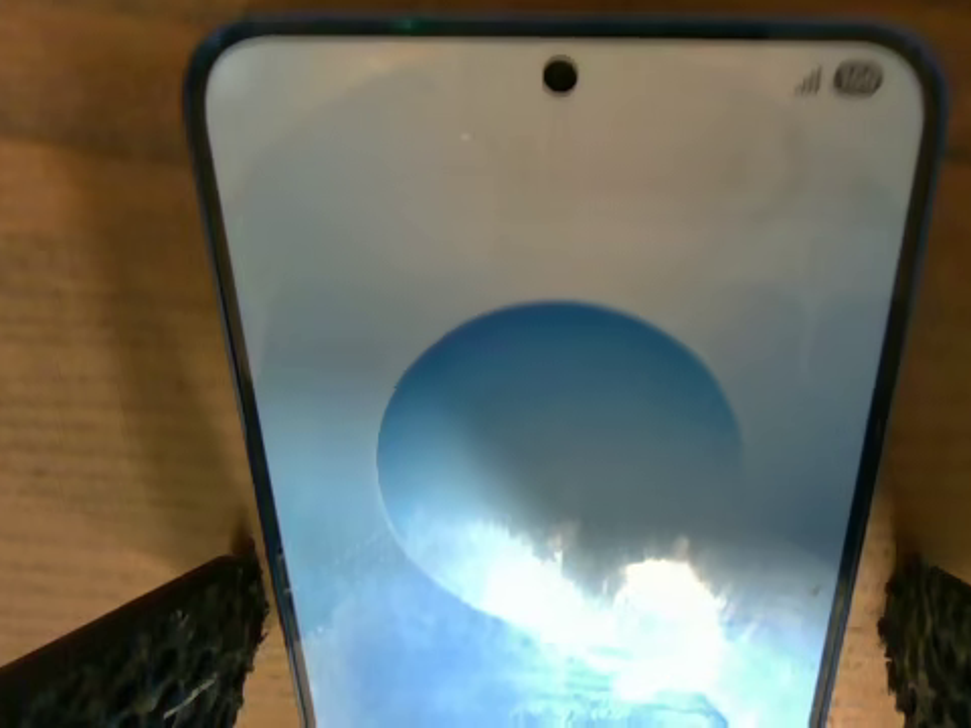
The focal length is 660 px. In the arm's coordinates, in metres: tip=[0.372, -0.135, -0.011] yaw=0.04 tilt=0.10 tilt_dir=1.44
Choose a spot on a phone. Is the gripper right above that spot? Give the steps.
Phone: pixel (565, 219)
Going straight down, the gripper lands at: (570, 597)
Error right in the image ≈ -0.002 m
Error up in the image ≈ 0.054 m
Image right, in the arm's axes = (cos(yaw), sin(yaw)) = (cos(0.04), sin(0.04)) = (0.999, 0.040)
Image up, in the arm's axes = (-sin(yaw), cos(yaw)) = (-0.040, 0.999)
Move = error right × image right + error up × image up = -0.002 × (0.999, 0.040) + 0.054 × (-0.040, 0.999) = (-0.004, 0.054) m
Target = tip + move = (0.372, -0.135) + (-0.004, 0.054) = (0.368, -0.081) m
Distance to move = √((-0.004)² + 0.054²) = 0.054 m
Lined up (within 0.02 m)? 0.054 ≥ 0.02, so no
